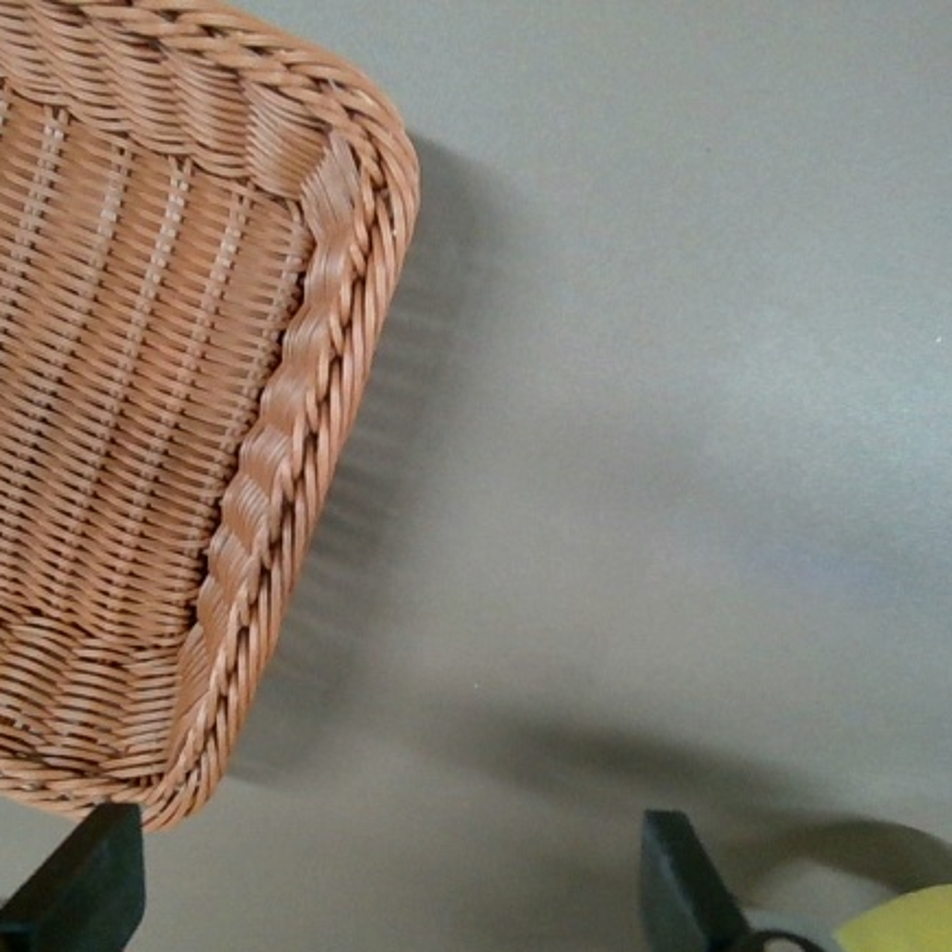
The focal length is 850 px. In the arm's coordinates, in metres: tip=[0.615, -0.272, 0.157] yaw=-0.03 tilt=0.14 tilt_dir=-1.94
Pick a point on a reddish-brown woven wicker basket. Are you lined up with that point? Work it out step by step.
Reddish-brown woven wicker basket: at (276, 471)
Spot straight below the gripper: (438, 607)
Gap right in the image: about -0.042 m
Gap up in the image: about 0.061 m
Image right, in the arm's axes = (cos(yaw), sin(yaw)) = (cos(-0.03), sin(-0.03)) = (1.000, -0.030)
Image up, in the arm's axes = (-sin(yaw), cos(yaw)) = (0.030, 1.000)
Move = gap right * image right + gap up * image up = -0.042 * (1.000, -0.030) + 0.061 * (0.030, 1.000) = (-0.040, 0.062) m
New position = tip + move = (0.615, -0.272) + (-0.040, 0.062) = (0.575, -0.210) m
Distance to move = sqrt((-0.040)^2 + 0.062^2) = 0.074 m
Lined up (within 0.02 m)? 0.074 >= 0.02, so no
